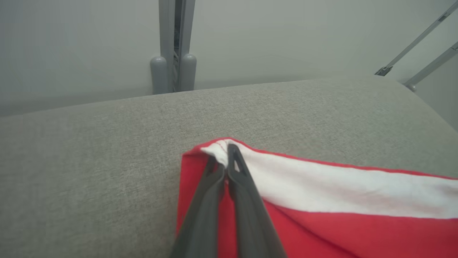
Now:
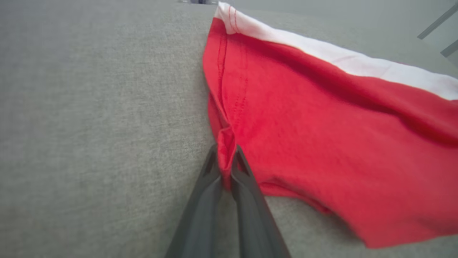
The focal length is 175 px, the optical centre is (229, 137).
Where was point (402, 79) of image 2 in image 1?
[379, 200]
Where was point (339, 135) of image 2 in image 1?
out of view
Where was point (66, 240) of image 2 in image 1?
out of view
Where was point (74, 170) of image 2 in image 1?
out of view
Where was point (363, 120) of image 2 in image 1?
out of view
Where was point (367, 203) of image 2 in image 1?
out of view
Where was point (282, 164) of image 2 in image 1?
out of view
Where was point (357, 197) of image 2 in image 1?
out of view
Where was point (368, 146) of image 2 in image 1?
out of view
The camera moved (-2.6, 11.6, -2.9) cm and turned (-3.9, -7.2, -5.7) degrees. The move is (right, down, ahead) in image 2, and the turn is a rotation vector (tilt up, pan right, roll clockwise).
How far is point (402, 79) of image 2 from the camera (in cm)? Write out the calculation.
In image 1: (379, 200)
Lens distortion: too large to triangulate
Estimated depth ~ 16.3 cm
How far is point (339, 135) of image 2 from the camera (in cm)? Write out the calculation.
In image 1: out of view, so can't triangulate
Estimated depth ~ 12.3 cm
